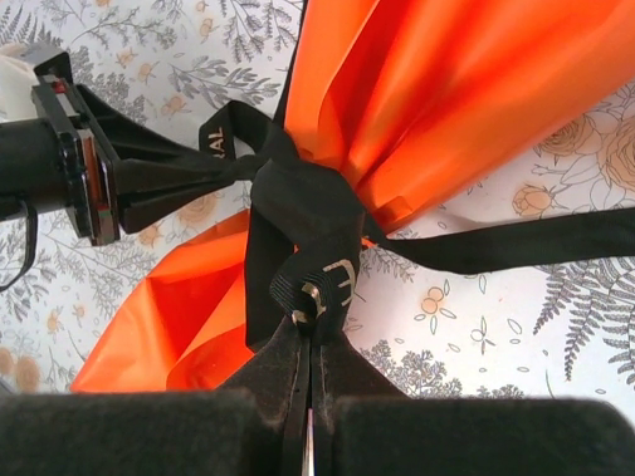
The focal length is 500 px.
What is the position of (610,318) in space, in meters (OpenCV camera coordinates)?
(0.148, 0.041, 0.247)

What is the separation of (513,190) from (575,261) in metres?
0.050

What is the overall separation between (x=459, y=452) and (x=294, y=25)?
1.155 feet

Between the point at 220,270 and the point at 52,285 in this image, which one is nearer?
the point at 220,270

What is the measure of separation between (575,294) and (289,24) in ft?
0.827

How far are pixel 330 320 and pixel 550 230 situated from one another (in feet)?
0.617

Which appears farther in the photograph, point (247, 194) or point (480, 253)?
point (247, 194)

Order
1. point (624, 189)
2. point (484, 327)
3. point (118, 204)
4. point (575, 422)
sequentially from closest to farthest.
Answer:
point (575, 422) → point (624, 189) → point (484, 327) → point (118, 204)

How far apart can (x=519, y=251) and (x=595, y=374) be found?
7.3cm

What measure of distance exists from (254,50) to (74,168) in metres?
0.157

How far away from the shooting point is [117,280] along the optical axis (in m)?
0.418

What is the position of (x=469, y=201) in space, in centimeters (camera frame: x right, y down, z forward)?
(8.7, -2.1, 28.3)

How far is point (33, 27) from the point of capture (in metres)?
0.492

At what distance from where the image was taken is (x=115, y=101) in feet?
1.407

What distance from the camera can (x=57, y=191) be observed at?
0.290 m

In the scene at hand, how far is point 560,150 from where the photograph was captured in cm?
26.2

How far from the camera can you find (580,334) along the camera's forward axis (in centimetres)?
25.3

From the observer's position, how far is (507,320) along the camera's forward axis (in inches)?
10.62

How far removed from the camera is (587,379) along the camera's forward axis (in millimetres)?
250

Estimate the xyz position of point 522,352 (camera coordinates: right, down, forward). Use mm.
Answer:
(111, 62, 265)

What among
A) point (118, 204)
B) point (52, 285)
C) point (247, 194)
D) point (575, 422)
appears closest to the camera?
point (575, 422)

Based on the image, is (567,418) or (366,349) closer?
(567,418)

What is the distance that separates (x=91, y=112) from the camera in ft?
1.064
